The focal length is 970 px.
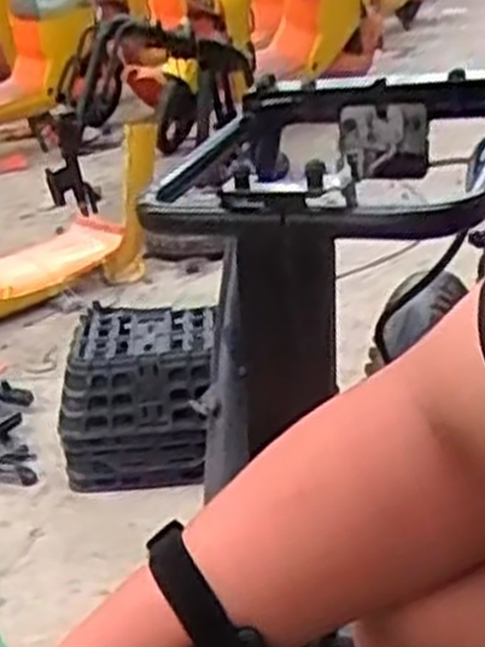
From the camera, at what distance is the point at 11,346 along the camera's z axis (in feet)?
7.134

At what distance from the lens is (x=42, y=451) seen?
1.649 m

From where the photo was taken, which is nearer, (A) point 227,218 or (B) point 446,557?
(B) point 446,557

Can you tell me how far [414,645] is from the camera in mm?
449

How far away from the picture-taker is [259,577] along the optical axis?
16.54 inches

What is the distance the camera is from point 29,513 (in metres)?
1.468

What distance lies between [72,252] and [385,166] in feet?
6.010

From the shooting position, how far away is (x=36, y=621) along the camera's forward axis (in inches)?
47.52

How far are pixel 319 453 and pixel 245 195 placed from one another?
190 mm

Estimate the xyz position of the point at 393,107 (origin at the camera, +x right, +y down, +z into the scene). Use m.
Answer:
(0.109, -0.153, 0.763)

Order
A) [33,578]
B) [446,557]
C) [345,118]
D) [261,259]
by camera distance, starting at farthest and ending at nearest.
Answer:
[33,578] → [345,118] → [261,259] → [446,557]

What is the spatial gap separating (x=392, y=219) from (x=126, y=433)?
3.263 feet

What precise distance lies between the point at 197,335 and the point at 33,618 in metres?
0.530

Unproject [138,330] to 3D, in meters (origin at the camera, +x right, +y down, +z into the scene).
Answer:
(-0.167, 0.013, 1.562)

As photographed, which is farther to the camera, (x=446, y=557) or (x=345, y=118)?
(x=345, y=118)

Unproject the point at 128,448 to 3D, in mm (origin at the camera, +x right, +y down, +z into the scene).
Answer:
(-177, 194, 1494)

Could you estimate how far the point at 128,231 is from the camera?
8.461 feet

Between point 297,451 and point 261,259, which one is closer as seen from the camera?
point 297,451

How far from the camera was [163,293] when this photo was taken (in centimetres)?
249.6

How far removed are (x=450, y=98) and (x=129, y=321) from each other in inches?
35.70

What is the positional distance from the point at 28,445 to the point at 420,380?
134.2 cm

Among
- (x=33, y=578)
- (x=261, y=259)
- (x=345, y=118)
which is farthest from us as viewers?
(x=33, y=578)

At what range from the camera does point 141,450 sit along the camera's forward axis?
149.8cm
